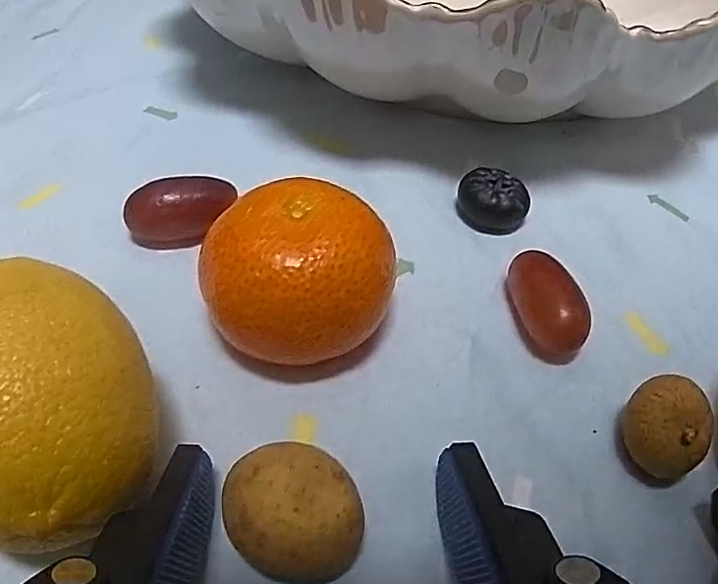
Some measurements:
**what is distance between the spot at (685, 19) and the dark berry near (494, 198)
I need it in centimetres.**
The real-world distance between the spot at (685, 19) and the dark berry near (494, 198) is approximately 17.7 cm.

**7 cm — is the white scalloped bowl near (528, 68) closer than that to the camera?**
no

**Say which is nearer to the lens: the orange mandarin near (297, 281) or the big yellow citrus near (27, 399).**
Between the orange mandarin near (297, 281) and the big yellow citrus near (27, 399), the lens is nearest to the big yellow citrus.

**How far does the camera sit from the spot at (685, 19)? I need it in centimetres.**
The estimated depth of the spot at (685, 19) from the camera is 24.3 cm.

**What's the distance to the small round brown fruit near (293, 513) from the camera position? I need it in centimetres.**
The distance from the camera to the small round brown fruit near (293, 513) is 9.9 cm.

**Quick one: depth of the dark berry near (494, 198)? I need it in centimetres.**
The camera sees the dark berry near (494, 198) at a depth of 17.1 cm.

**What distance separates the spot at (653, 187) from the camera? I need it in centimetres.**
The camera sees the spot at (653, 187) at a depth of 19.2 cm.

